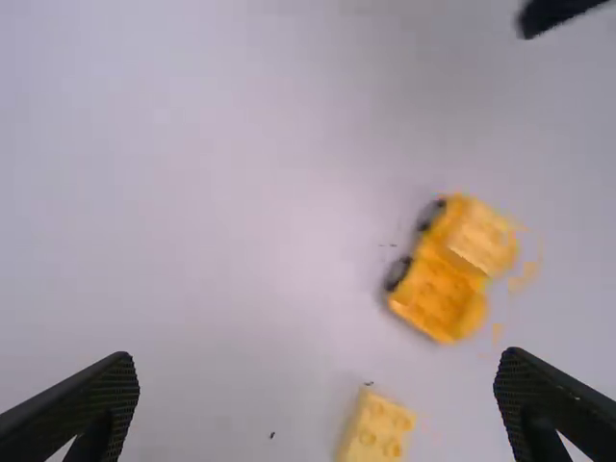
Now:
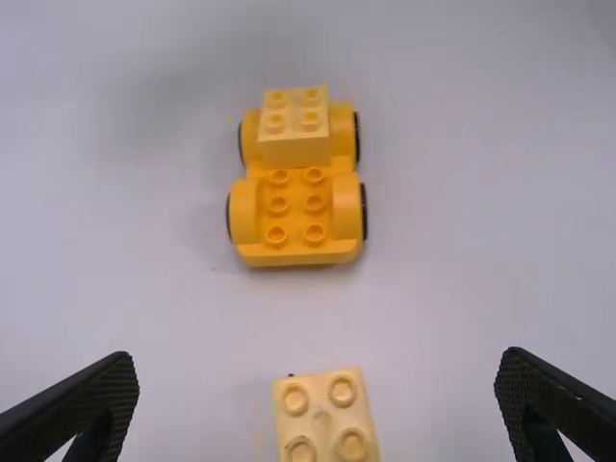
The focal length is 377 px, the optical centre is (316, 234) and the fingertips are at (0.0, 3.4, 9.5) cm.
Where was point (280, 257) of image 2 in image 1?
[409, 320]
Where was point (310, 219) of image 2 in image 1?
[439, 310]
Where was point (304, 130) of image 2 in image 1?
[477, 260]
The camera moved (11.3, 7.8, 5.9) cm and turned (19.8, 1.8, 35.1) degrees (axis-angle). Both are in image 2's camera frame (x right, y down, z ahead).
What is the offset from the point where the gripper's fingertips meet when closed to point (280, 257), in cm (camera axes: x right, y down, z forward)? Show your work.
Match in image 1: (409, 320)
Lens distortion: small
With the camera's turn undone = (409, 320) rotated by (-19.8, -1.8, -35.1) degrees = (485, 385)
Parallax in x = 485 - 280 = 205 px
Pixels from centre = 485 - 316 = 169 px
Depth = (focal length * move right - pixels from centre * move ahead) / parallax = (377 * 11.3 - 169 * 5.9) / 205 = (4260.1 - 997.1) / 205 = 3263 / 205 = 15.9 cm
Right of the camera = (x - centre x) * depth / focal length = (280 - 316) * 15.9 / 377 = -1.5 cm
Down from the camera = (y - centre y) * depth / focal length = (257 - 234) * 15.9 / 377 = 1.0 cm
Offset = (right, down, depth) - fingertips = (-1.5, 1.0, 15.9) - (0.0, 3.4, 9.5) = (-1.5, -2.4, 6.4) cm
Between the fingers? no
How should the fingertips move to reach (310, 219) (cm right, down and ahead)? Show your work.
Match in image 1: (439, 310)
Lens distortion: small
With the camera's turn undone = (439, 310) rotated by (-19.8, -1.8, -35.1) degrees = (502, 356)
Parallax in x = 502 - 310 = 192 px
Pixels from centre = 502 - 316 = 186 px
Depth = (focal length * move right - pixels from centre * move ahead) / parallax = (377 * 11.3 - 186 * 5.9) / 192 = (4260.1 - 1097.4) / 192 = 3162.7 / 192 = 16.5 cm
Right of the camera = (x - centre x) * depth / focal length = (310 - 316) * 16.5 / 377 = -0.3 cm
Down from the camera = (y - centre y) * depth / focal length = (219 - 234) * 16.5 / 377 = -0.7 cm
Offset = (right, down, depth) - fingertips = (-0.3, -0.7, 16.5) - (0.0, 3.4, 9.5) = (-0.3, -4.1, 7.0) cm
Between the fingers? no
